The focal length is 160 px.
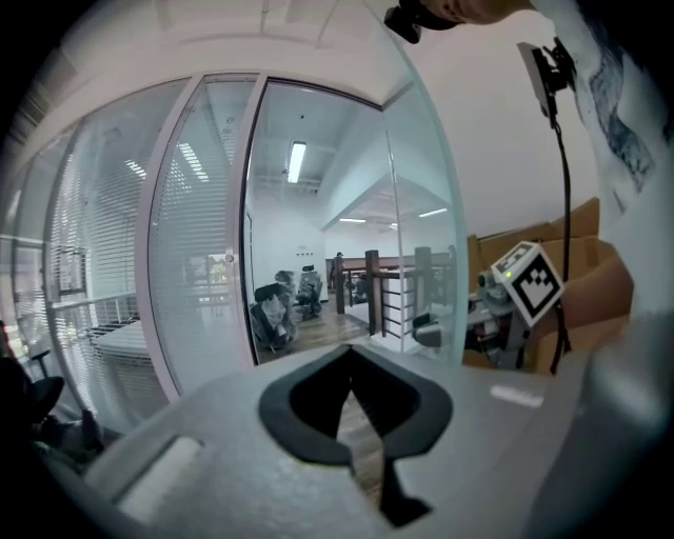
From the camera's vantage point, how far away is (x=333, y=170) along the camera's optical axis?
127.07 inches

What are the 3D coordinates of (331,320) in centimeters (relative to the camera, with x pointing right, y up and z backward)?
(-17.2, -102.6, -285.7)

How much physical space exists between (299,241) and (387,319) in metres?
3.295

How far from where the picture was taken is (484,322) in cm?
13.6

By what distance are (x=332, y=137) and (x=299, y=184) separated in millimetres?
1772

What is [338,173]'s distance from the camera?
3033 mm

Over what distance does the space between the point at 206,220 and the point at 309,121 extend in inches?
115.73

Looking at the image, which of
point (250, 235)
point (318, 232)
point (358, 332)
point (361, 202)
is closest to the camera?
point (358, 332)

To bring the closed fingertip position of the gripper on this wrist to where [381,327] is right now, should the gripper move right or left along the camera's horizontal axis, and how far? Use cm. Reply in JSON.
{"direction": "right", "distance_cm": 53.4}

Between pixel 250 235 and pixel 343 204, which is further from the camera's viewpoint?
pixel 250 235

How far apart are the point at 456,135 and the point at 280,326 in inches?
91.18

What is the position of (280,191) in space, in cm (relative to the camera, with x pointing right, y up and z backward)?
(-168.9, 211.1, -409.5)

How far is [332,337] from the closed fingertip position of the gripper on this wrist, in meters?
2.258

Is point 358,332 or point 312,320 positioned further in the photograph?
point 312,320

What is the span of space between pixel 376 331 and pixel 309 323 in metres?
1.280

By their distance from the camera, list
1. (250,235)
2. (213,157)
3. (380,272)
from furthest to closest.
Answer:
1. (250,235)
2. (380,272)
3. (213,157)

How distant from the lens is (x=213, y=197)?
0.512 m

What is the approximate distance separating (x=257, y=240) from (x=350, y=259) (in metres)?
2.549

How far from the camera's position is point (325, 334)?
225.3 cm

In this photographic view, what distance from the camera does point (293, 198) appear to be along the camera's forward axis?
424.2cm

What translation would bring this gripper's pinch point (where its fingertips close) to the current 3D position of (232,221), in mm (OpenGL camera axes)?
(-434, 227, -434)

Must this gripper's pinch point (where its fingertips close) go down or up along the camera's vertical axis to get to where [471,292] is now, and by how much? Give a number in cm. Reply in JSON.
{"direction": "down", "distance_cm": 5.7}

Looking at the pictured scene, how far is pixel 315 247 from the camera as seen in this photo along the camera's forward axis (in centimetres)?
445.2

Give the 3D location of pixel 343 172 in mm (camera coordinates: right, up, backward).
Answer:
(65, 1811, -2812)

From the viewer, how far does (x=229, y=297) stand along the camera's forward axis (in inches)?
21.07

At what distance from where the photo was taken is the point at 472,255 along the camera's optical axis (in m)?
0.549
